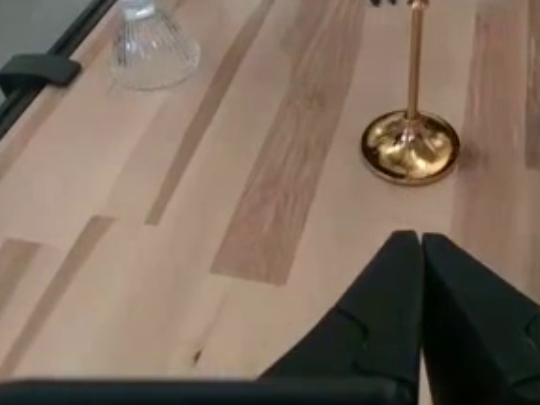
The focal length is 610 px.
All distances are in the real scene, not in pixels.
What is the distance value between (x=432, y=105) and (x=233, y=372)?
0.763ft

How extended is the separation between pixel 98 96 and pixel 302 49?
0.160 meters

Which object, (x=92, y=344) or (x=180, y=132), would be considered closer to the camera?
(x=92, y=344)

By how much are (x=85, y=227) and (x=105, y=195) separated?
2.6 cm

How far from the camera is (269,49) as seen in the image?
0.494m

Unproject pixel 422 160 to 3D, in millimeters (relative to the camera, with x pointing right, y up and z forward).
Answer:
(100, 27, 389)

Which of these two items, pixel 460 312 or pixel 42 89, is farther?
pixel 42 89

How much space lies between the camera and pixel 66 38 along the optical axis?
531 mm

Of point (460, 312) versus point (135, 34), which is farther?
point (135, 34)

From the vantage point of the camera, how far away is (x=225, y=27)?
1.712 feet

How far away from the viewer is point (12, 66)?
501mm

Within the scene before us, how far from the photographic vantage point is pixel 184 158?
42.6cm

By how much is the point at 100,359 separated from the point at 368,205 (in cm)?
17.3

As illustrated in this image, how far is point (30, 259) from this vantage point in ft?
1.274

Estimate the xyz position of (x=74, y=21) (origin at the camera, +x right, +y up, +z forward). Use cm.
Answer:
(-16.9, 16.0, 55.5)

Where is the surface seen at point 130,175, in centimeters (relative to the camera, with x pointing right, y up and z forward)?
(-9.0, 1.9, 42.3)

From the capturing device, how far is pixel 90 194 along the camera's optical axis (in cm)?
41.6

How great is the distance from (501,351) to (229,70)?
17.36 inches

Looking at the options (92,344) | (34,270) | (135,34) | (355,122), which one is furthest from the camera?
(135,34)

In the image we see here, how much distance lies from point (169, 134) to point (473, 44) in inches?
9.77

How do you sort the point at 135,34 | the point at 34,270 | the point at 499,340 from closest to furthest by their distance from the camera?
the point at 499,340, the point at 34,270, the point at 135,34

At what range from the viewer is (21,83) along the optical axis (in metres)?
0.498

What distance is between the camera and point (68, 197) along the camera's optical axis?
1.364 feet
